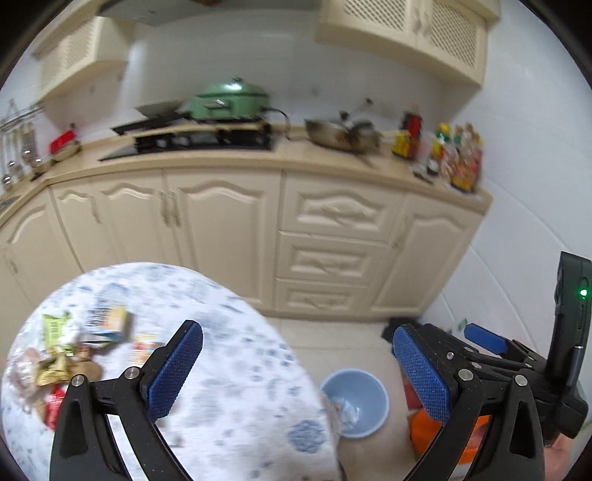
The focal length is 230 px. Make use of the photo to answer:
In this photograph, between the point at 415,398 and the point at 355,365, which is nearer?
the point at 415,398

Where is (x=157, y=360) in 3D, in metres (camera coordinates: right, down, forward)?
(-0.056, 0.038, 0.076)

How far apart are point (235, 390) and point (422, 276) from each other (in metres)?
0.991

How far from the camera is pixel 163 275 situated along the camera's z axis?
15.06 inches

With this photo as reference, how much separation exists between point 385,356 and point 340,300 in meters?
0.404

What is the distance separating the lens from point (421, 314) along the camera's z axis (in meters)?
1.183

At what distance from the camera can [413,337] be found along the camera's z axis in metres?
0.096

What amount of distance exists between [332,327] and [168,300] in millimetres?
1010

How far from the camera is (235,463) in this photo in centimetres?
18.0

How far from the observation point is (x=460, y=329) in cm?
86.2

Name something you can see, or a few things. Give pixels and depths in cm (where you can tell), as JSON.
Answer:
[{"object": "metal pan", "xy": [344, 137], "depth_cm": 78.0}, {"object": "green lidded cooker", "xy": [229, 100], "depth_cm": 63.1}, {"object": "red packet", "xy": [56, 402]}, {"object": "golden foil wrapper", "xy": [54, 372]}]

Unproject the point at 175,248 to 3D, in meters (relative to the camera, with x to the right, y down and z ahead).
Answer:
(-0.516, -0.064, 0.906)

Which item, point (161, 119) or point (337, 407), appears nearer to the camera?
point (161, 119)

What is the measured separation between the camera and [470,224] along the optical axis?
80.0cm

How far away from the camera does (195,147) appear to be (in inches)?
29.25

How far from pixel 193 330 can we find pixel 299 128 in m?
1.236

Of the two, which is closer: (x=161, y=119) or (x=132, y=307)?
(x=132, y=307)

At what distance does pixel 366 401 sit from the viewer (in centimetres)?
79.3
